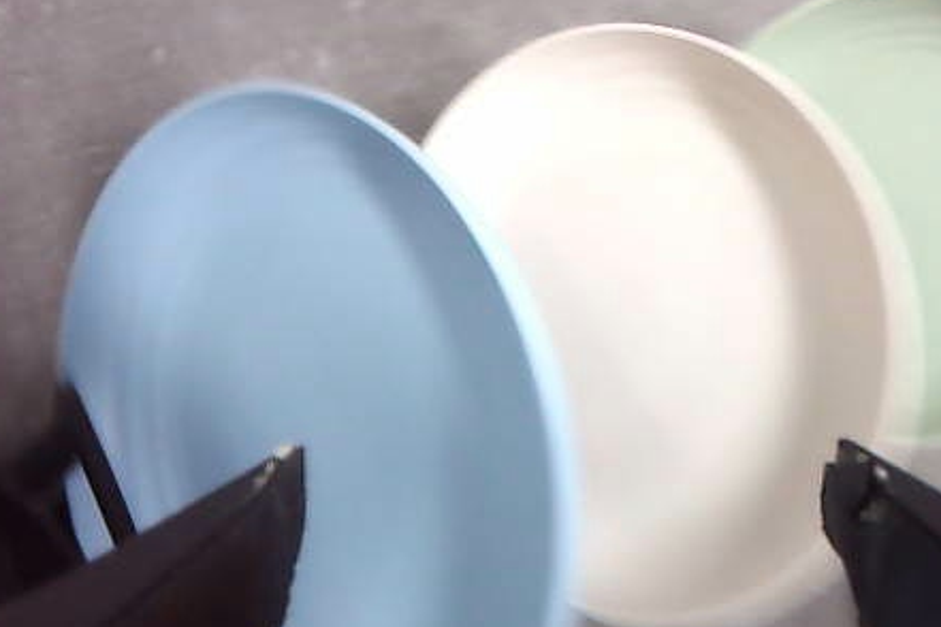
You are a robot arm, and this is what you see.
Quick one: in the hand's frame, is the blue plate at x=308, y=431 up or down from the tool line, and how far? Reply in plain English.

In the end effector's frame, the vertical correction needed to align with the blue plate at x=308, y=431 is 6.7 centimeters down.

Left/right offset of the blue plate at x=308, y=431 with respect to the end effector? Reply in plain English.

7.5 centimeters left to line up with the blue plate at x=308, y=431.

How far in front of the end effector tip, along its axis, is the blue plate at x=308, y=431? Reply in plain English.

About 13.1 centimeters along the axis.

